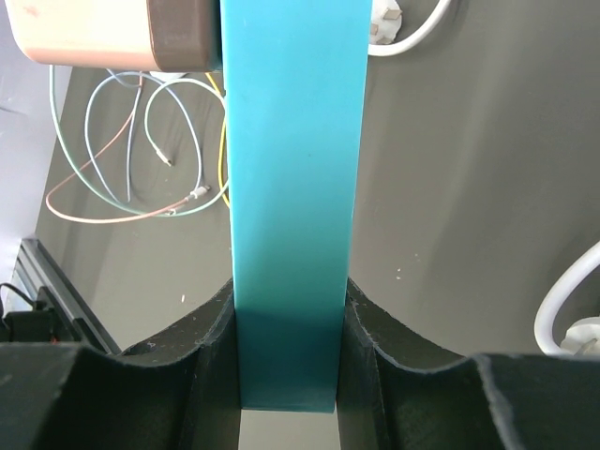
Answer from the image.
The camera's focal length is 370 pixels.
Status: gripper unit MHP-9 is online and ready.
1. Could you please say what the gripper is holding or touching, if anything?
The gripper's black fingers appear to be holding a long, smooth teal block.
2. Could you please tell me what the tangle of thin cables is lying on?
The thin cables are lying on a grey, flat surface.
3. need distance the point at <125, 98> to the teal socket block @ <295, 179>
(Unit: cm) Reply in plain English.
My estimate is 54.2 cm.
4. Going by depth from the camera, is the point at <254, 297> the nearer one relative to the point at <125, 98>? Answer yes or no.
yes
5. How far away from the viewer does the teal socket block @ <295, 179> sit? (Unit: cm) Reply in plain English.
Depth: 8.7 cm.
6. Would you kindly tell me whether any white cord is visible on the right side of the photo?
Yes, a thick white cord is visible on the right side.
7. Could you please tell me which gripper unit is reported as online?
MHP-9
